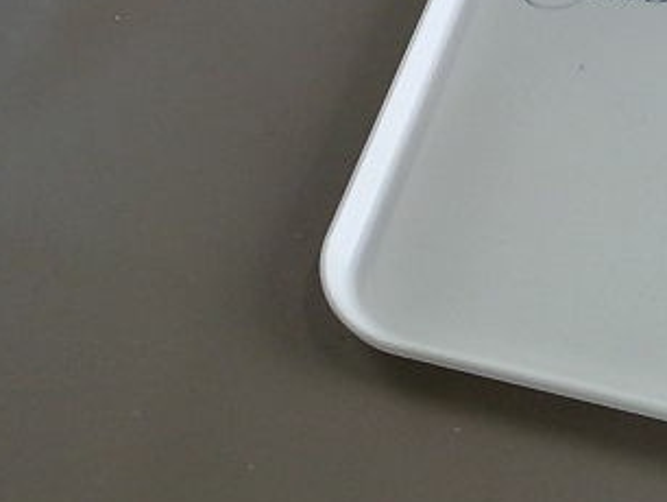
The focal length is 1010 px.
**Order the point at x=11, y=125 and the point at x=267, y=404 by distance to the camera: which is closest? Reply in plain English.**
The nearer one is the point at x=267, y=404.

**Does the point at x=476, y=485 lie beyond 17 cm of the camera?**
Yes

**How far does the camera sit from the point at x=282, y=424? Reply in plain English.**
Roughly 32 cm.

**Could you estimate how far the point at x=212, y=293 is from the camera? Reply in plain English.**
It's about 35 cm away.

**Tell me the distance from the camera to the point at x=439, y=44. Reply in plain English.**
38 cm or so.

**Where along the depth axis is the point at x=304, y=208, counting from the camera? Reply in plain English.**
Somewhere near 36 cm.

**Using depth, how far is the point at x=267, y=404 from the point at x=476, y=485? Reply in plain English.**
7 cm or so.

